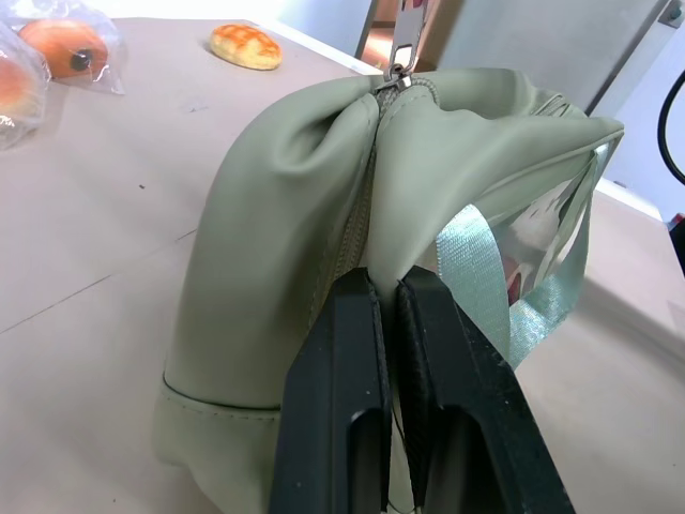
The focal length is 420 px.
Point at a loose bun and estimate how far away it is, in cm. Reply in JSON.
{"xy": [247, 46], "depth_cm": 55.8}
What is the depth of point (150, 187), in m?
0.31
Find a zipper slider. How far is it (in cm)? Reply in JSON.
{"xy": [398, 76], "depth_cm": 11.7}
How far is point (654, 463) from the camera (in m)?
0.25
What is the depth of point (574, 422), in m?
0.26
